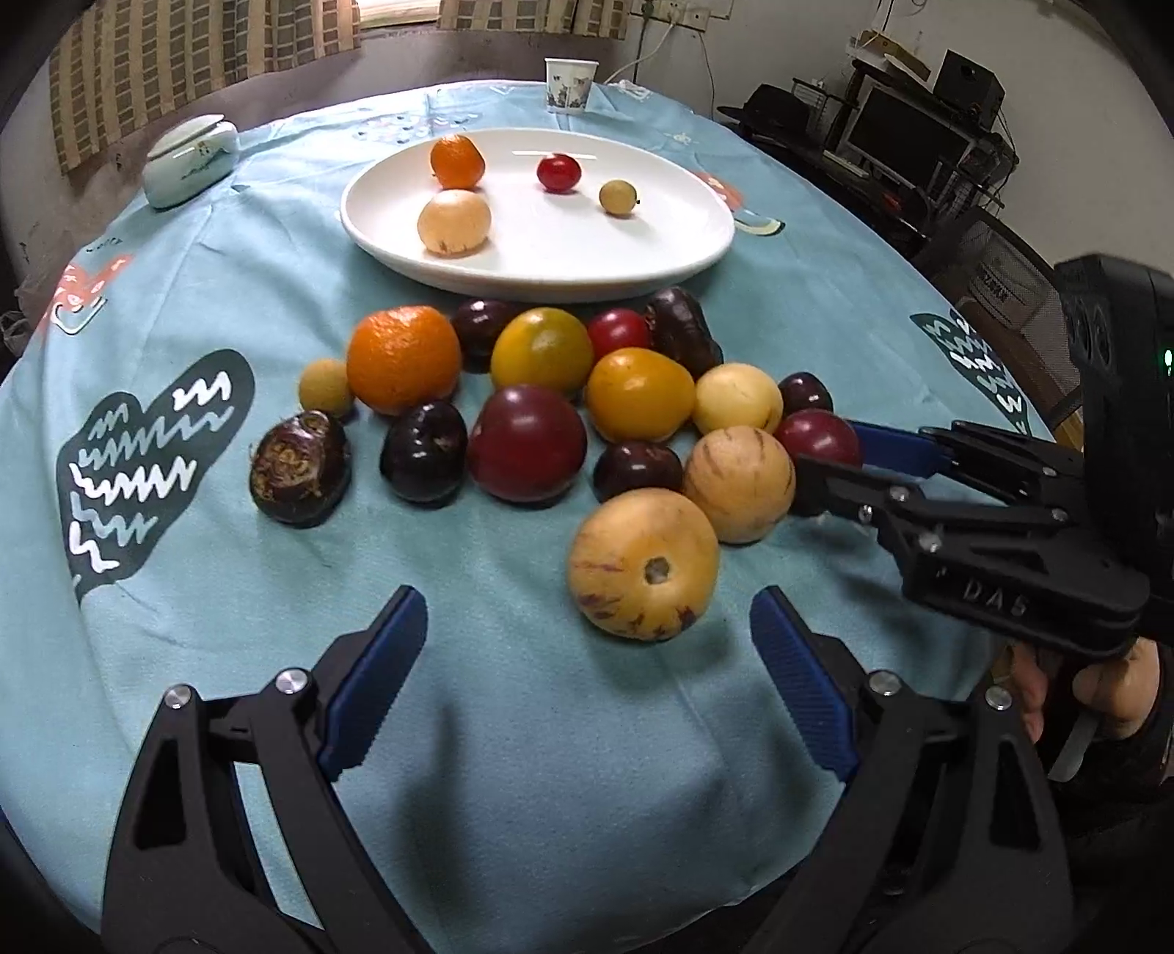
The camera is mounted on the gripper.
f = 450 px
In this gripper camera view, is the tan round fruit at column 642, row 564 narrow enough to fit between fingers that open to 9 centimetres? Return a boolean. True
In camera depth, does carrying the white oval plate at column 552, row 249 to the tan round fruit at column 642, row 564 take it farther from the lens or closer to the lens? Closer.
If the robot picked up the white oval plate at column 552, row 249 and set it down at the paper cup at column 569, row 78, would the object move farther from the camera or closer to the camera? Farther.
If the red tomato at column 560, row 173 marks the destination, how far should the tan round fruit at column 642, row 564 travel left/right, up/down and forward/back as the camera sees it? 3.5 centimetres left, 24.0 centimetres up, 15.7 centimetres forward.
